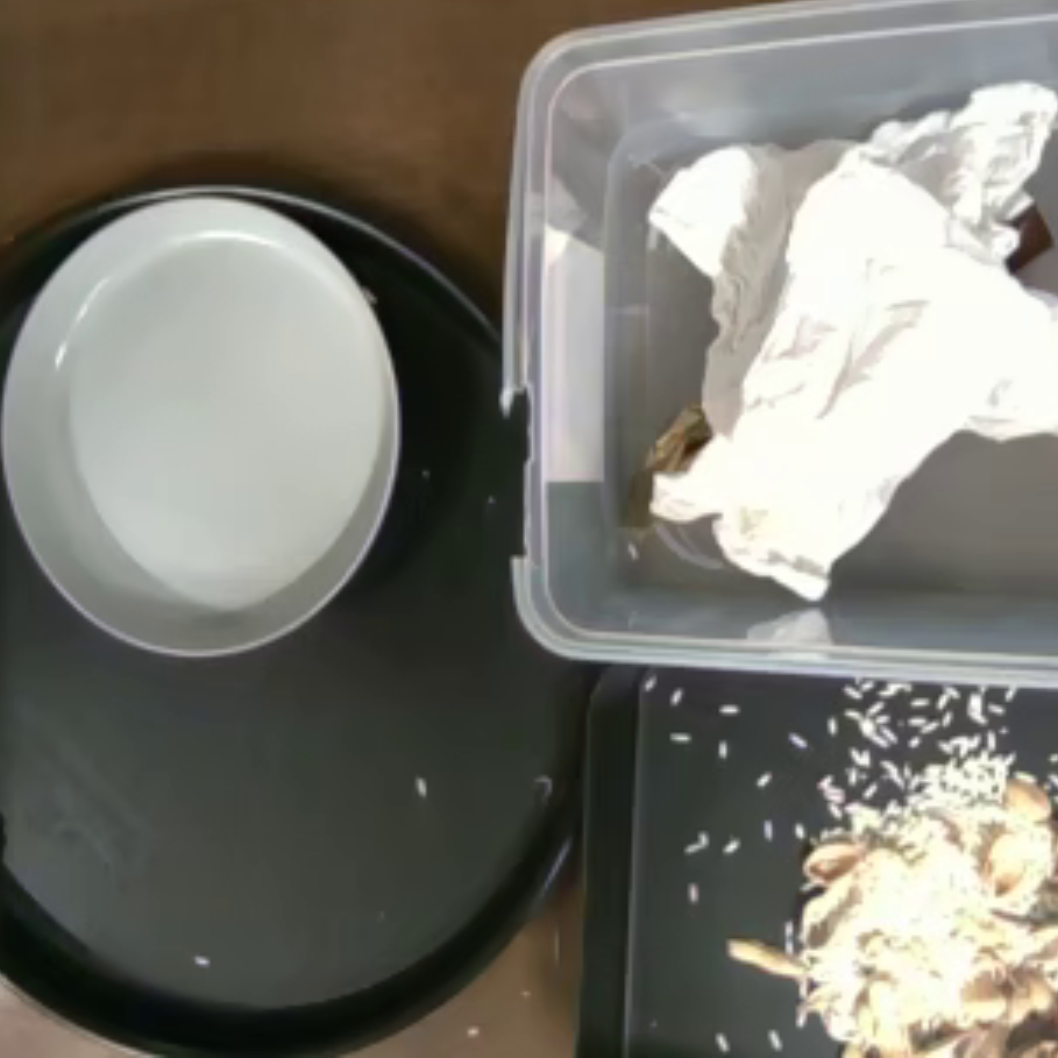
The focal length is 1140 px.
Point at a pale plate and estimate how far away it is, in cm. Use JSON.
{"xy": [200, 396], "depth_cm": 48.4}
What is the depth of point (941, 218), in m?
0.344
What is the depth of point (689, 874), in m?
0.418
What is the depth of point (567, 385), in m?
0.362
